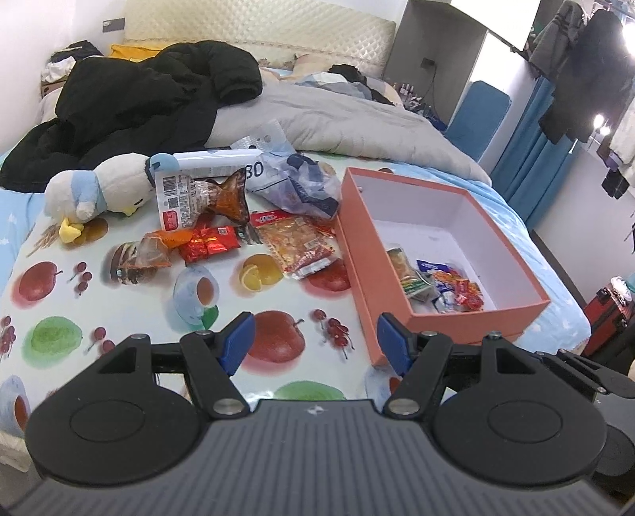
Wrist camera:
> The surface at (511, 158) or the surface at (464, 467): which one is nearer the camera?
surface at (464, 467)
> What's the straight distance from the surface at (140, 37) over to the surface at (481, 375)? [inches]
82.9
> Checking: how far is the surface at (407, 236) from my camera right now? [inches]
24.1
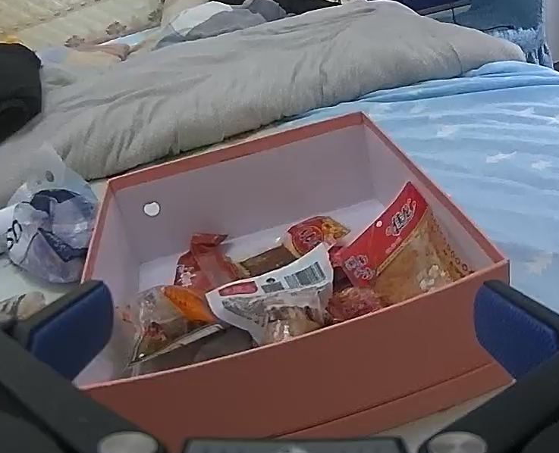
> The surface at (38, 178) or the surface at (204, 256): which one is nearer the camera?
surface at (204, 256)
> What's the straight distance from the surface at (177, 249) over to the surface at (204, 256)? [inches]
2.8
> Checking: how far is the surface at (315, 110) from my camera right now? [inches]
36.2
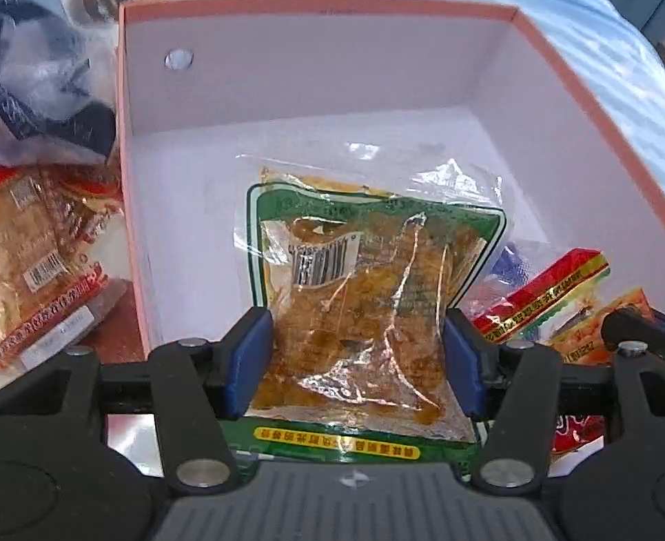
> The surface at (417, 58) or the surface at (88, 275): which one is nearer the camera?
surface at (88, 275)
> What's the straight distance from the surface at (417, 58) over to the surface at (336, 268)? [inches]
10.9
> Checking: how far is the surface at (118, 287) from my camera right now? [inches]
11.7
